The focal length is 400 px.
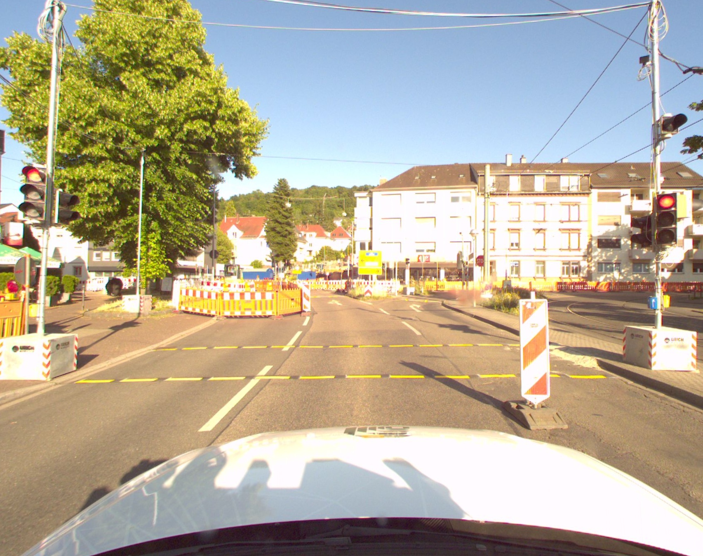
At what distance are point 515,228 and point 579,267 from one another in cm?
880

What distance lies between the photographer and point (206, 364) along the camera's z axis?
737cm

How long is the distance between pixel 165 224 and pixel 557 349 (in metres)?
15.7

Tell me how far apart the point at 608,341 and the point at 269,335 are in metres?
8.26

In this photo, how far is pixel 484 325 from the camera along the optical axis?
40.2 ft

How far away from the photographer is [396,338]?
987 cm

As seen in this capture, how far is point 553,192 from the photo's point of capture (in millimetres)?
45406

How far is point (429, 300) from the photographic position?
25665mm

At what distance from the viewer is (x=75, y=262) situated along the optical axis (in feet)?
210

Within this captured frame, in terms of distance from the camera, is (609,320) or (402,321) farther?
(609,320)

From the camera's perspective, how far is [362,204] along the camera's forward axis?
5130cm

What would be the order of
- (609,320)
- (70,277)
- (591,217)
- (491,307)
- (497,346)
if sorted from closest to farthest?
(497,346) → (609,320) → (491,307) → (70,277) → (591,217)

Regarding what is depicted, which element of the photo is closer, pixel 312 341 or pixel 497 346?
pixel 497 346

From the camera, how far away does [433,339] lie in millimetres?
9773

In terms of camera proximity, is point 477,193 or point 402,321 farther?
point 477,193

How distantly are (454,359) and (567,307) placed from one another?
56.1ft

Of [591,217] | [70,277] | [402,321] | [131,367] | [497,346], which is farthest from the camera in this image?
[591,217]

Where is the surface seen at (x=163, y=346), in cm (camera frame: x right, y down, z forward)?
(-447, 161, 985)

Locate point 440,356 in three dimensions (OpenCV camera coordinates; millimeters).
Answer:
(1710, 1458, 7497)

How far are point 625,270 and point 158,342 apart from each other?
166 feet

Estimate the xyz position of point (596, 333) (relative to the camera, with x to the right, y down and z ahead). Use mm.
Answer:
(7181, 1590, 11315)

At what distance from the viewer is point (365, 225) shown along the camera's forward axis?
5107cm

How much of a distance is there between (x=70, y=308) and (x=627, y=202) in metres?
52.9
